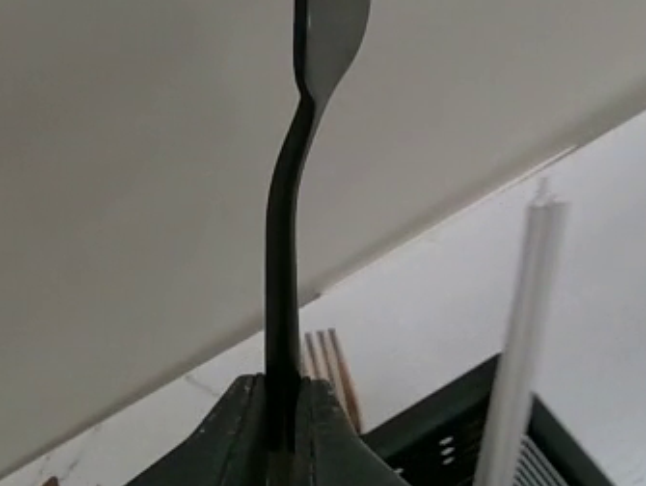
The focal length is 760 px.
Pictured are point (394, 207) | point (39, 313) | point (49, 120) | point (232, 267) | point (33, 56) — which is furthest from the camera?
point (394, 207)

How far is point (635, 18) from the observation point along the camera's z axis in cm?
53.1

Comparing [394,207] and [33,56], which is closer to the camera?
[33,56]

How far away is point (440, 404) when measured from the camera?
13.08 inches

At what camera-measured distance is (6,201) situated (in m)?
0.361

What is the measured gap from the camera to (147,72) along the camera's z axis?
35.8 cm

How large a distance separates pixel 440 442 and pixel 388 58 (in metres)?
0.216

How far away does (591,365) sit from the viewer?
47.0cm

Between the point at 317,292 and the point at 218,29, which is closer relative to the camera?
the point at 218,29

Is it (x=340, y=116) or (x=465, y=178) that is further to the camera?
(x=465, y=178)

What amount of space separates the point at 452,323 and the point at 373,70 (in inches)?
6.94

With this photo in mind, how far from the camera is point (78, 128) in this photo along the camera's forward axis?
1.172 feet

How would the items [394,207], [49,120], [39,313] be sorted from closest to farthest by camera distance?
[49,120]
[39,313]
[394,207]

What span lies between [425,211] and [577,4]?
0.544 ft

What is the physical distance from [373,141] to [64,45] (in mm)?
203

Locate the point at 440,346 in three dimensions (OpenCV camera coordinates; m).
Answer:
(0.078, 0.069, 0.497)

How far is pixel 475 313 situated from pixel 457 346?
0.028 meters

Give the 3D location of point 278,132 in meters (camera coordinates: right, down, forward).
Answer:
(-0.025, -0.061, 0.426)

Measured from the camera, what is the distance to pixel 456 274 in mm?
529

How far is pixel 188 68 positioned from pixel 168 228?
10.0 centimetres

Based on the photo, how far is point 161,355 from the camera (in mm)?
501

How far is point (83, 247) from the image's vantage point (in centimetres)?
40.6

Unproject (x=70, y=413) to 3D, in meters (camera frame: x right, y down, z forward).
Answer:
(-0.168, 0.114, 0.491)
